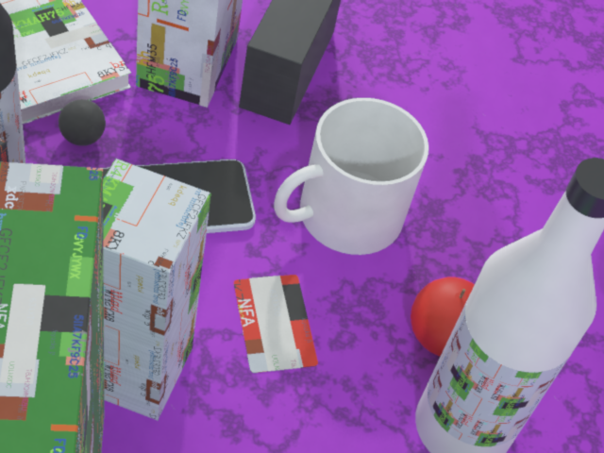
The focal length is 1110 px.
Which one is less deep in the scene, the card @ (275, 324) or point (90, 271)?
It looks like point (90, 271) is nearer.
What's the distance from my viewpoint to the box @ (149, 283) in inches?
Depth: 27 in.
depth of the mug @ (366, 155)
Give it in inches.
Maybe 38 in.
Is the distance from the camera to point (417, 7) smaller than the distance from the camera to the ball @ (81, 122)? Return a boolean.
false
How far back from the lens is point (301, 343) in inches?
Its depth is about 35 in.
